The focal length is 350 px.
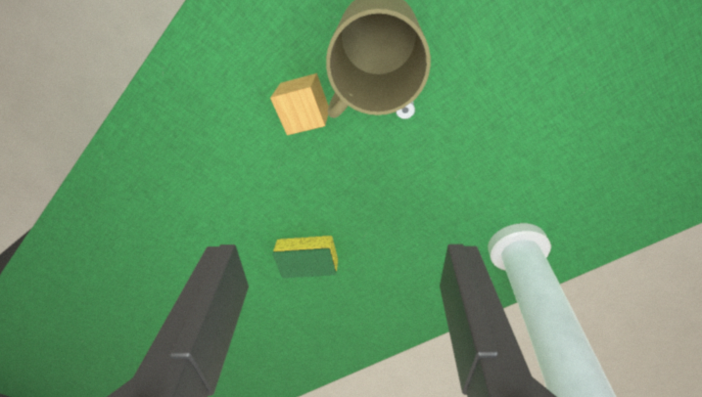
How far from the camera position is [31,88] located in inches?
49.45

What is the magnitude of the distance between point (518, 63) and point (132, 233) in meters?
0.623

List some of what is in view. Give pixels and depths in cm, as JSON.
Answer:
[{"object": "sponge", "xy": [305, 256], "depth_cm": 54.7}, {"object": "mug", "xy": [377, 56], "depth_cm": 38.0}, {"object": "block", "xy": [301, 104], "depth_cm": 37.7}, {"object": "gear", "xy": [406, 110], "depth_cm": 40.6}]

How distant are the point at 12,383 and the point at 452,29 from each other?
1.355 meters

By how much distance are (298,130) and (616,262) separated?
181.0cm

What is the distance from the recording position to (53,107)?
4.250 ft

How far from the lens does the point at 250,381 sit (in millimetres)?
891

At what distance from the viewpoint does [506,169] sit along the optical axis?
462 mm

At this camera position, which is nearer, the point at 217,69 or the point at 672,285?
the point at 217,69

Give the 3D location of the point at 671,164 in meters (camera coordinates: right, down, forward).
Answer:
(0.427, -0.046, 0.439)

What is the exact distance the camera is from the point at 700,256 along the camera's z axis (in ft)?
5.001

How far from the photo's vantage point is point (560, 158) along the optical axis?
17.54 inches

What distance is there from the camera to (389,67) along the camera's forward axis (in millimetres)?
387

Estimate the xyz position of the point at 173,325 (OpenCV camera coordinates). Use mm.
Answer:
(-46, 33, 94)

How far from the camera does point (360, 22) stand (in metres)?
0.360

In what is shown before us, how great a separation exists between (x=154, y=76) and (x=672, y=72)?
0.599 meters
